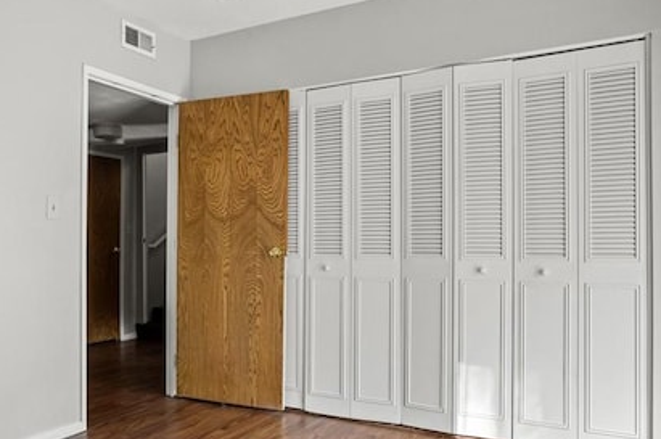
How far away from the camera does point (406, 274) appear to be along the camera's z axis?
3337mm

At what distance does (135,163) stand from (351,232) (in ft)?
12.9

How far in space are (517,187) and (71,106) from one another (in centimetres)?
248

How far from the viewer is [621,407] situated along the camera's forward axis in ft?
9.25

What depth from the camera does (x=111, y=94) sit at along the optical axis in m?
4.43

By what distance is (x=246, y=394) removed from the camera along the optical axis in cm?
362

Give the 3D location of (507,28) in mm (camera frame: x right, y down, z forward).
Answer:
(929, -1015, 3170)

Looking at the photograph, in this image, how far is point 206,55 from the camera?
13.2 ft

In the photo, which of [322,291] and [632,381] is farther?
[322,291]

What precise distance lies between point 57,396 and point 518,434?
8.13 feet

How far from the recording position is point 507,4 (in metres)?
3.18

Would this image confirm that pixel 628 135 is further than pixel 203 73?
No

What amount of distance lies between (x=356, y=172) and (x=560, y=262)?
1.23 metres

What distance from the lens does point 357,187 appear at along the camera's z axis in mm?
3483

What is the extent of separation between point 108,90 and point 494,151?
2.95 metres

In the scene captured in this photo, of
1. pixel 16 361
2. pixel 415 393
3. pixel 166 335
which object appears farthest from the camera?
pixel 166 335

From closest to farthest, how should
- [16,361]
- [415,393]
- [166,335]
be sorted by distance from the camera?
[16,361], [415,393], [166,335]

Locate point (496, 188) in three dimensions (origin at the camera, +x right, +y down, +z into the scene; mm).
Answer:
(870, -158, 3126)

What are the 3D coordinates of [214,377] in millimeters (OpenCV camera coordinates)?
(-779, 1057, 3701)

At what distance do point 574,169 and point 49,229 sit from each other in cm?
275

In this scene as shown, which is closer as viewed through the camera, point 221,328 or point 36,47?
point 36,47

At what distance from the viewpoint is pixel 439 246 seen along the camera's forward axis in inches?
128

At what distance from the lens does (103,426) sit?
10.3 ft
